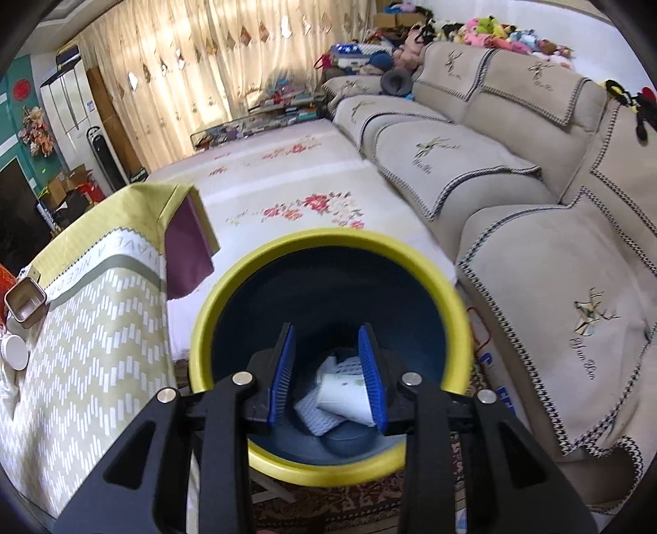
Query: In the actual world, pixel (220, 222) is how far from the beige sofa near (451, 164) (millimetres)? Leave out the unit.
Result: 1016
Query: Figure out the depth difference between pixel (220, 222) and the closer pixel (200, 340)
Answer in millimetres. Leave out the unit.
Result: 927
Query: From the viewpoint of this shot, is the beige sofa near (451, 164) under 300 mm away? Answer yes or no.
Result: no
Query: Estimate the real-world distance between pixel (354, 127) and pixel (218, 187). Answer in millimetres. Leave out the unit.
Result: 883
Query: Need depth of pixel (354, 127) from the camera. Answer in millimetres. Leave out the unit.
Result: 1298
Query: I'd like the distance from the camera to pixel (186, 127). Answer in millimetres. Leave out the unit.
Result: 2040
